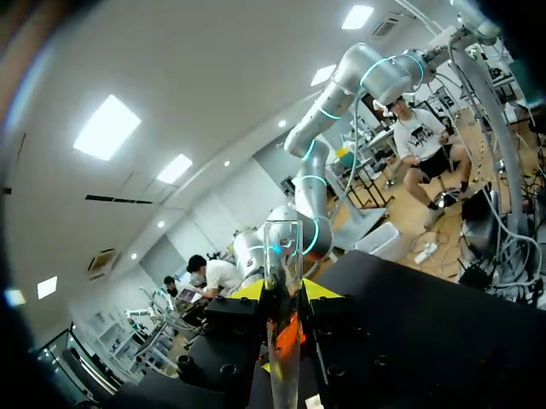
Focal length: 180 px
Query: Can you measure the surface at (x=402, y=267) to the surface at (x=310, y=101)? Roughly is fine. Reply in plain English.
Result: That's roughly 5.1m.
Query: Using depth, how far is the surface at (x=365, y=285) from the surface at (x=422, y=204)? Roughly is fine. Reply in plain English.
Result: Estimated: 1.9m.
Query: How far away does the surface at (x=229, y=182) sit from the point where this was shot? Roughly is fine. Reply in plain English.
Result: The depth is 5.0m.
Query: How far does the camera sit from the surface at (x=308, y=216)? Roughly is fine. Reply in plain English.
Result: That's 0.5m.
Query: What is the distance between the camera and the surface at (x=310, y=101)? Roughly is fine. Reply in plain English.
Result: Its depth is about 4.3m.
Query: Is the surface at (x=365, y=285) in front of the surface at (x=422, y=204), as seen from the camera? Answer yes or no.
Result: Yes.
